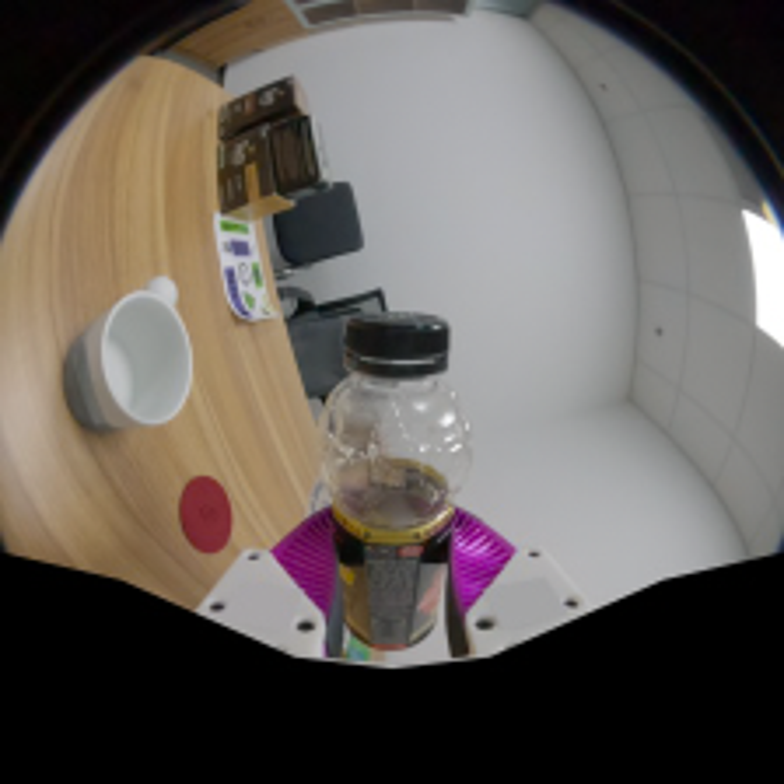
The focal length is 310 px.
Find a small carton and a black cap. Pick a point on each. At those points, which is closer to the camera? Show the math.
Small carton: at (243, 271), depth ≈ 43.3 cm
Black cap: at (397, 344), depth ≈ 9.1 cm
Comparison: 9.1 < 43.3
Closer to the camera: black cap
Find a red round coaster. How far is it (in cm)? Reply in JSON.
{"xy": [211, 512], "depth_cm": 28.3}
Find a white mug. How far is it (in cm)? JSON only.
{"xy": [141, 351], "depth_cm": 18.1}
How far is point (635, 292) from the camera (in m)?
1.509
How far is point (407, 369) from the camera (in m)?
0.094
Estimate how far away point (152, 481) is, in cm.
20.7
